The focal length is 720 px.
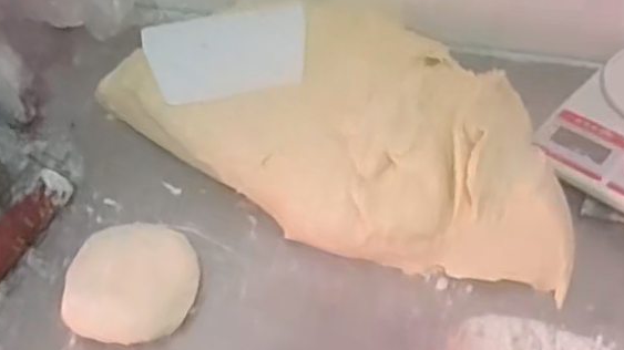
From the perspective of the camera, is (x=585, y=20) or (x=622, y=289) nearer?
(x=622, y=289)

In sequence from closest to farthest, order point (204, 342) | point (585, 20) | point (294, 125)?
point (204, 342)
point (294, 125)
point (585, 20)

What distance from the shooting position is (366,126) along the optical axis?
1.936 feet

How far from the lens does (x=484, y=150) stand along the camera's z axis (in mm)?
577

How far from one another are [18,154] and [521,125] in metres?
0.46

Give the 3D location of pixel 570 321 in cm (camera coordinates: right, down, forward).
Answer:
(20.1, 11.4, 56.3)

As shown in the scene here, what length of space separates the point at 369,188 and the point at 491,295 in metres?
0.13

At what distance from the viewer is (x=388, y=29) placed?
69.9 centimetres

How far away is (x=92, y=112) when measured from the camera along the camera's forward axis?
682 mm

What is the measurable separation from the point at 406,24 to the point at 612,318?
1.108 feet

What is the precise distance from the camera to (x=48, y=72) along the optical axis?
0.72 metres

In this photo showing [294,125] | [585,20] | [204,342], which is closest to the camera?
[204,342]

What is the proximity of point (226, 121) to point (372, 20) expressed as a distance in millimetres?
192

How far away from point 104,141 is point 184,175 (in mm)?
87

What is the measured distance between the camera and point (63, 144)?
26.19 inches

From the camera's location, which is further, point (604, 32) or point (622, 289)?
point (604, 32)

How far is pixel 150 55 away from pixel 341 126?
0.20m

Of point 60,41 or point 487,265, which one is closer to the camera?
point 487,265

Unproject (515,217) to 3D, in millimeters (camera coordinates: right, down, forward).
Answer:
(160, 33, 566)

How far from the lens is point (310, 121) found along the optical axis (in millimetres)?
604

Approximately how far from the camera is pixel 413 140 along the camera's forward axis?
1.913 feet

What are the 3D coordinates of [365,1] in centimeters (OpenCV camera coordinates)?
(5.4, -17.7, 72.8)

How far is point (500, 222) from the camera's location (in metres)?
0.57
